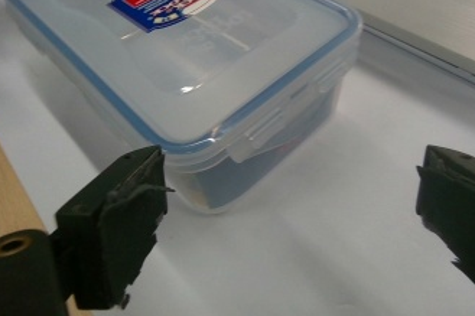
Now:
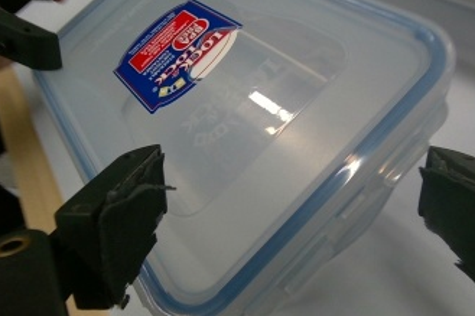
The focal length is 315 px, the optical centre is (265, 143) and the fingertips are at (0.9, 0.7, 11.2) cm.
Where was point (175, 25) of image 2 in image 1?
out of view
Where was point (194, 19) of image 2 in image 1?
out of view
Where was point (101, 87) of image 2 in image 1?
[94, 15]
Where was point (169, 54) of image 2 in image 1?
out of view
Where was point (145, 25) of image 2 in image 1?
out of view
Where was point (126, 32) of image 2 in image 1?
out of view
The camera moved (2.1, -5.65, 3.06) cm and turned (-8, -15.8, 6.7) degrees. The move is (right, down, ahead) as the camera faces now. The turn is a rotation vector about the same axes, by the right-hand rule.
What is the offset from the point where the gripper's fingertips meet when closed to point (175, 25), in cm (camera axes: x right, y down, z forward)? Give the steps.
In image 1: out of view, so can't triangulate
Depth by eye: about 14.1 cm
Right of the camera = (x - centre x) * depth / focal length = (175 - 265) * 14.1 / 315 = -4.0 cm
Down from the camera = (y - centre y) * depth / focal length = (25 - 143) * 14.1 / 315 = -5.3 cm
From the fingertips = (right, down, depth) - fingertips = (-4.0, -5.3, 14.1) - (0.9, 0.7, 11.2) = (-4.9, -6.0, 2.9) cm
Between the fingers? no
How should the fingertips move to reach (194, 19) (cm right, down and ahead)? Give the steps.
In image 1: out of view, so can't triangulate
Depth by eye: about 14.3 cm
Right of the camera = (x - centre x) * depth / focal length = (194 - 265) * 14.3 / 315 = -3.2 cm
Down from the camera = (y - centre y) * depth / focal length = (19 - 143) * 14.3 / 315 = -5.6 cm
From the fingertips = (right, down, depth) - fingertips = (-3.2, -5.6, 14.3) - (0.9, 0.7, 11.2) = (-4.1, -6.3, 3.1) cm
Between the fingers? no
